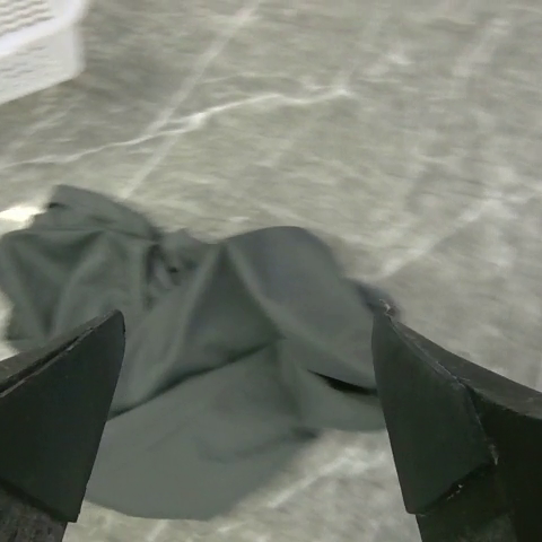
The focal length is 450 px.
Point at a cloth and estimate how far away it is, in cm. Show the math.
Position in the image: (248, 360)
Opposite edges: (156, 516), (205, 243)
Size in pixels = √((205 - 156)² + (516 - 243)²) = 277 px
True size ≈ 20.8 cm
Depth = focal length × true size / size in pixels = 450 × 20.8 / 277 = 33.8 cm
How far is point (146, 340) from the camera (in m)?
0.325
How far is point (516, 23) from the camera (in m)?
0.442
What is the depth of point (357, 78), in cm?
42.5
